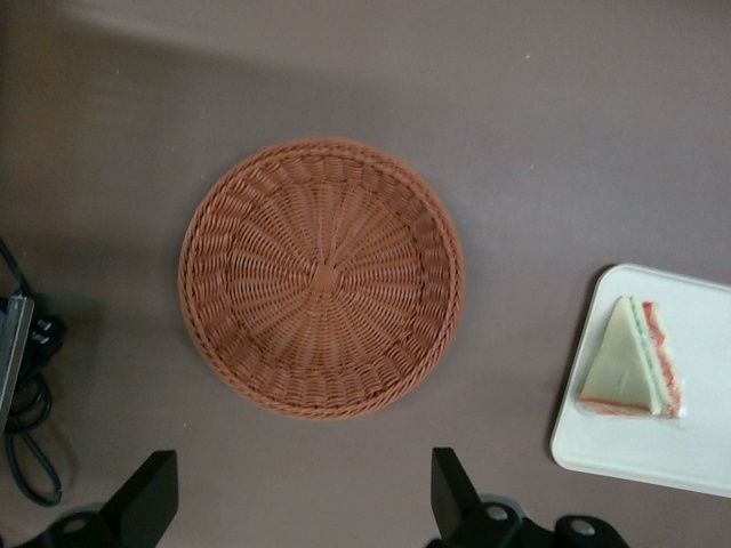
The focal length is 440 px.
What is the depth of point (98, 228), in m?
0.488
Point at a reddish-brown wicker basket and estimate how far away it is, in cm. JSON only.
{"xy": [321, 280], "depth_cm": 49.9}
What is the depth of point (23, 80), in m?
0.464
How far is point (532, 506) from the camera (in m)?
0.566
